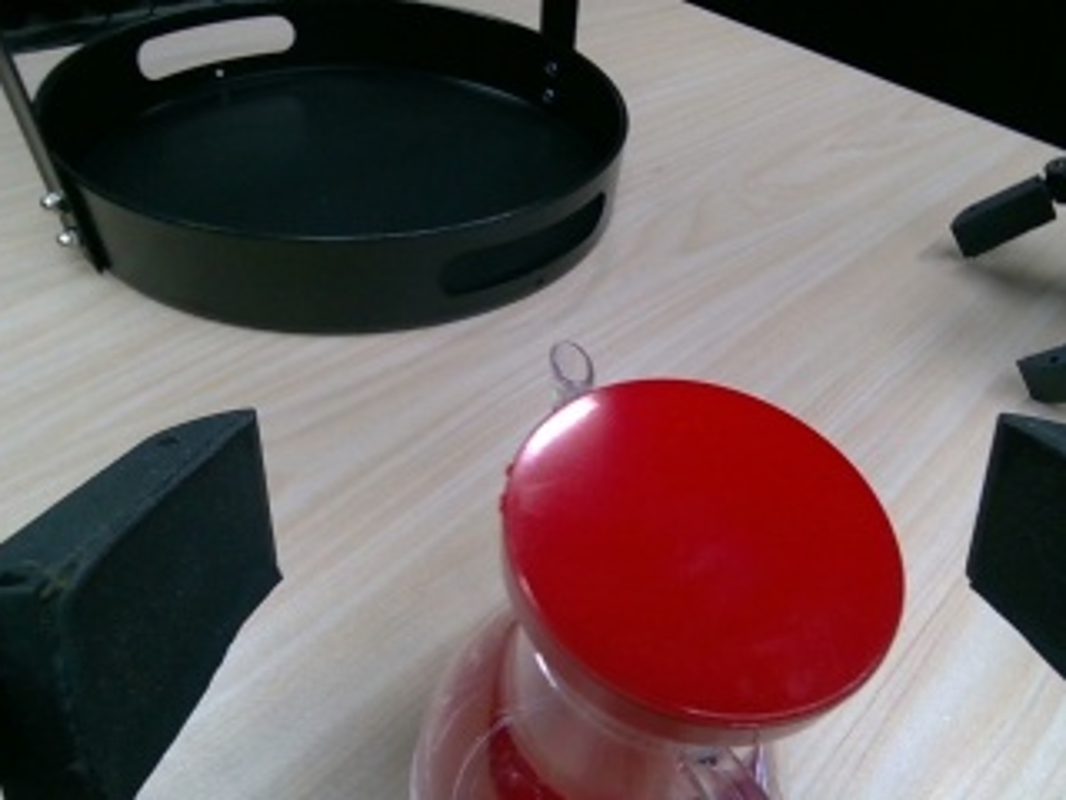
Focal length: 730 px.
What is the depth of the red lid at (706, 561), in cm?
7.9
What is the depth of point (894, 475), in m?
0.245
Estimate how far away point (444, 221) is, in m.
0.323
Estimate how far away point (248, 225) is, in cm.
30.9
